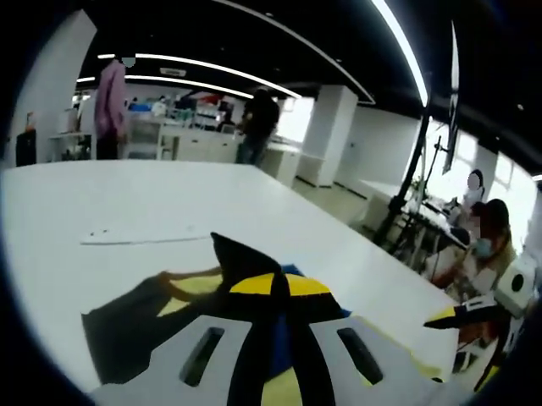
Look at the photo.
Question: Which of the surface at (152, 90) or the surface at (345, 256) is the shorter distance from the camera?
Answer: the surface at (345, 256)

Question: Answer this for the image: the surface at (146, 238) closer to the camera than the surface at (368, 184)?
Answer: yes

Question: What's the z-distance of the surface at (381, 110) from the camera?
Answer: ~3.95 metres

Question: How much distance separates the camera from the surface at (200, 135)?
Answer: ~2.00 metres

